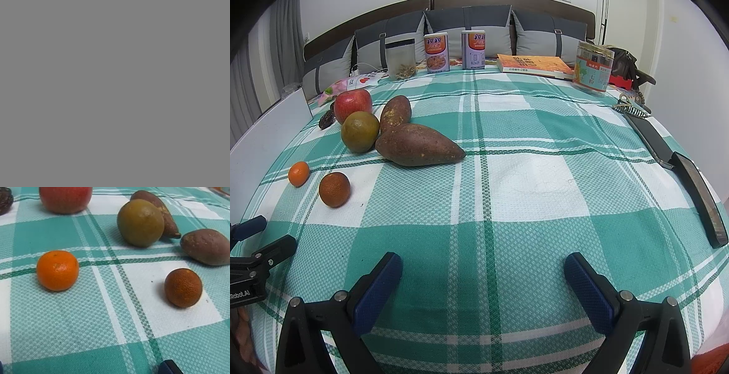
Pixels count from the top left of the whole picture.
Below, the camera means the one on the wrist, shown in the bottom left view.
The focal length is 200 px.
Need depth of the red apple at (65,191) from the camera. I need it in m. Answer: 0.207 metres.
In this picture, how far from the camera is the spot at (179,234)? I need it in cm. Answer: 20.8 centimetres.
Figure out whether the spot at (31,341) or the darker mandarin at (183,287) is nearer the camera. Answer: The spot at (31,341).
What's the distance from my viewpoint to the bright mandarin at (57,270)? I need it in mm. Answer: 135 millimetres.
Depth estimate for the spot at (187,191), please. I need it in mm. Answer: 412 millimetres.
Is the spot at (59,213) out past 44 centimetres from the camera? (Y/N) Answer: N.
